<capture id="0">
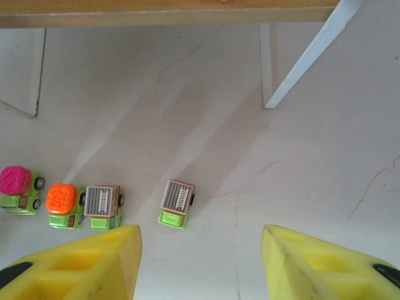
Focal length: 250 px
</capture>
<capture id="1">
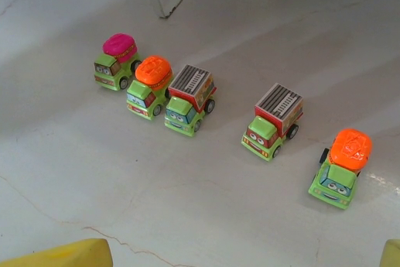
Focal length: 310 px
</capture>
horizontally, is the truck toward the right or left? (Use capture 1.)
right

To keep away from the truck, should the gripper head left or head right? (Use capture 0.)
right

